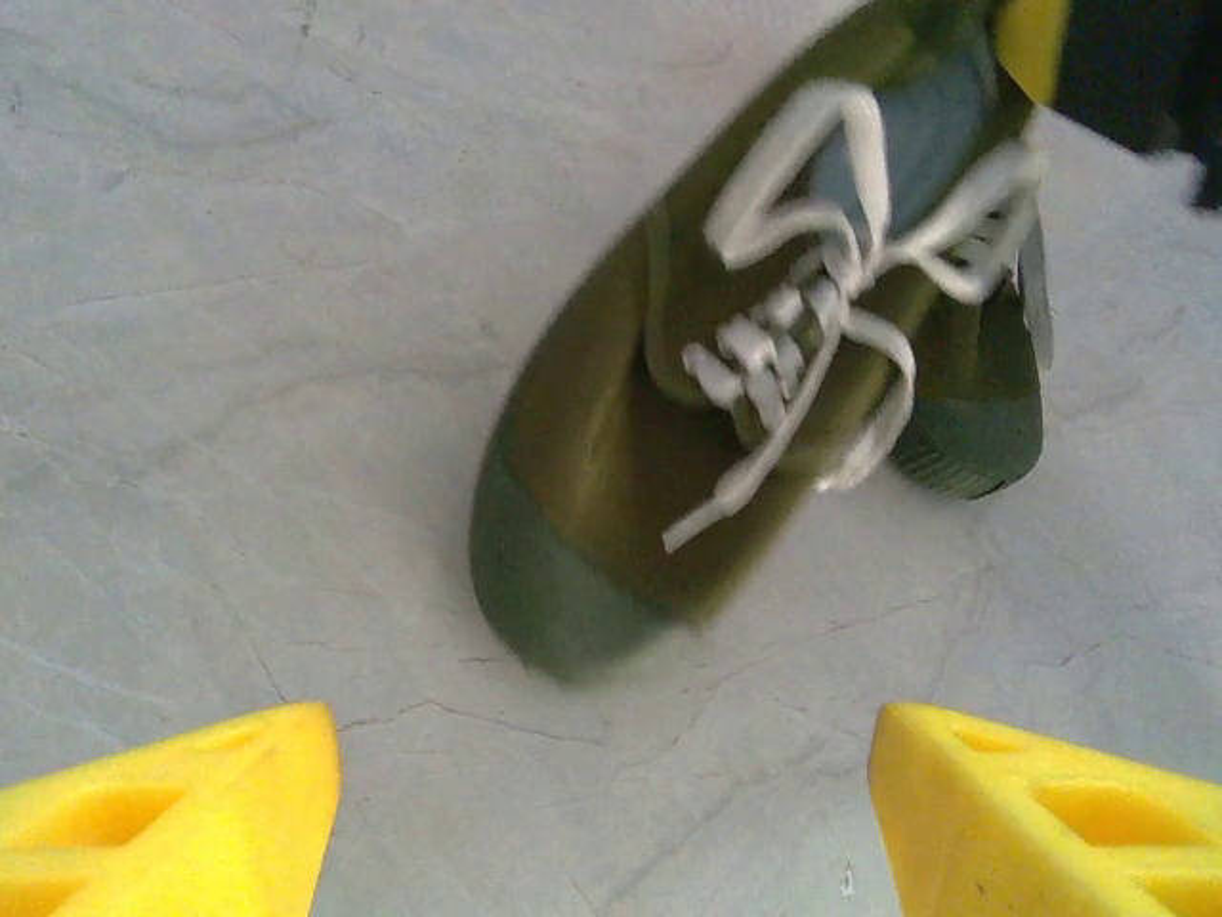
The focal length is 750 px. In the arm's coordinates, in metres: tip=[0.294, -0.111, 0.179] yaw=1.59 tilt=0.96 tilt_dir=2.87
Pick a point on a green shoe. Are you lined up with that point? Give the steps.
Green shoe: at (669, 390)
Where the gripper would land if it went straight down: (405, 792)
Offset right in the picture ≈ 0.052 m
Offset up in the picture ≈ 0.106 m
Picture right, in the arm's axes = (cos(yaw), sin(yaw)) = (cos(1.59), sin(1.59)) = (-0.019, 1.000)
Picture up, in the arm's axes = (-sin(yaw), cos(yaw)) = (-1.000, -0.019)
Move = offset right × picture right + offset up × picture up = 0.052 × (-0.019, 1.000) + 0.106 × (-1.000, -0.019) = (-0.107, 0.050) m
Goal = tip + move = (0.294, -0.111) + (-0.107, 0.050) = (0.187, -0.061) m
Length of the move = √((-0.107)² + 0.050²) = 0.118 m
Lined up (within 0.02 m)? 0.118 ≥ 0.02, so no
